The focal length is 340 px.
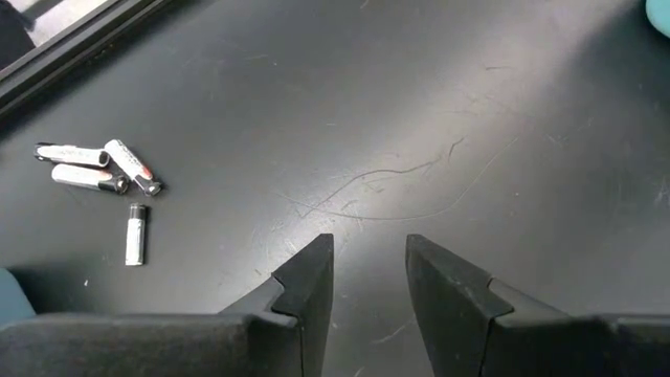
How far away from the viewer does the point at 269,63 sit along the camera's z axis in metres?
0.298

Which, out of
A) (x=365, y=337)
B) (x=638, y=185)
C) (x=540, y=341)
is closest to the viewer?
(x=540, y=341)

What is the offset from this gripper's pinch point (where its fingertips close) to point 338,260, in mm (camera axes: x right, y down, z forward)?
(-10, 30, 141)

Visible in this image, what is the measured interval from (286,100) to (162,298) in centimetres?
18.2

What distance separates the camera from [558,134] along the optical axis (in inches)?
10.83

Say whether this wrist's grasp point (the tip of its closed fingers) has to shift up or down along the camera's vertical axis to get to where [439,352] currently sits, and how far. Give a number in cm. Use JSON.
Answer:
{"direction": "down", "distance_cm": 1.9}

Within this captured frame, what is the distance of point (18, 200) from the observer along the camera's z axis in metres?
0.265

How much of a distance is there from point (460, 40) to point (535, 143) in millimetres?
113

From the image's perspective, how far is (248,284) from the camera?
247 millimetres

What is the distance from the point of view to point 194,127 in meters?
0.282

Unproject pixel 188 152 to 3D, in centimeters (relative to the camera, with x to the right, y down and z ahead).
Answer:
(-12.2, -3.3, 27.6)

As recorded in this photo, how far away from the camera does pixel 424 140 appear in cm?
27.5

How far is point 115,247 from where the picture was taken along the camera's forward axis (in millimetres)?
255

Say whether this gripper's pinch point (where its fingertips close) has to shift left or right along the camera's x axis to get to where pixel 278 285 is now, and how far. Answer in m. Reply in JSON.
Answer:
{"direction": "left", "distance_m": 0.022}

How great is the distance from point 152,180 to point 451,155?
23.5 cm

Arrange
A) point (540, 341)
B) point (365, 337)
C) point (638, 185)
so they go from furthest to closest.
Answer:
point (638, 185) → point (365, 337) → point (540, 341)

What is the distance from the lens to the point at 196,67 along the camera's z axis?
29.8 centimetres

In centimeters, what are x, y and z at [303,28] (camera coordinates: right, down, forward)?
(-3.2, -15.0, 30.8)

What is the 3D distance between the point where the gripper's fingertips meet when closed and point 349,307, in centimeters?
14.7

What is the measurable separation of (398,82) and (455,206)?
0.117 meters

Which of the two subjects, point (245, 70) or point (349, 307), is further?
point (245, 70)

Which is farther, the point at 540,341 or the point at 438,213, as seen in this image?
the point at 438,213

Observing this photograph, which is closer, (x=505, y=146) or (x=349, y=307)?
(x=349, y=307)

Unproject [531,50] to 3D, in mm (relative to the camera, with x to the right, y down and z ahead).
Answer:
(171, -126, 298)

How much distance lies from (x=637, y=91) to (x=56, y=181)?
1.601ft

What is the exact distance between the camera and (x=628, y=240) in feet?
0.825

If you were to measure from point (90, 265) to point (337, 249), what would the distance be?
0.186 m
